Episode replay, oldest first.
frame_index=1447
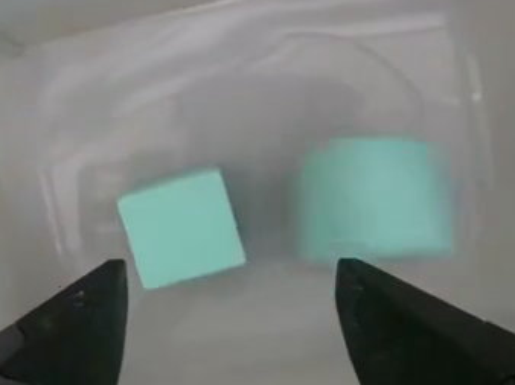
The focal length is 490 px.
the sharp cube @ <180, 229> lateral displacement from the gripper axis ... Left: 0.5 in
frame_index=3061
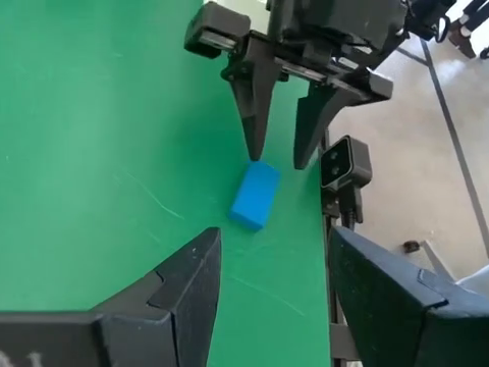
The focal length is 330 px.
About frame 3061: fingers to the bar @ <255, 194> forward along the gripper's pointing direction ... 6.4 in
